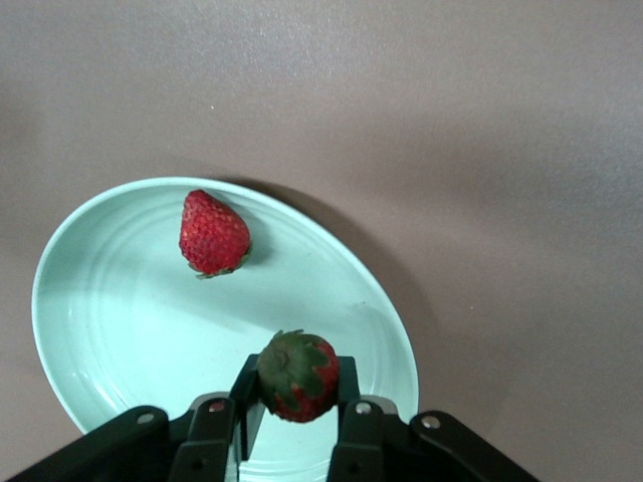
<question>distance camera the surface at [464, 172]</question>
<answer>Around 6.3 inches</answer>
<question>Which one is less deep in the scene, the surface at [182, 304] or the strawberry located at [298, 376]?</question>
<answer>The strawberry located at [298, 376]</answer>
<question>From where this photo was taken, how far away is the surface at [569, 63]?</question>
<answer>Around 5.5 inches</answer>
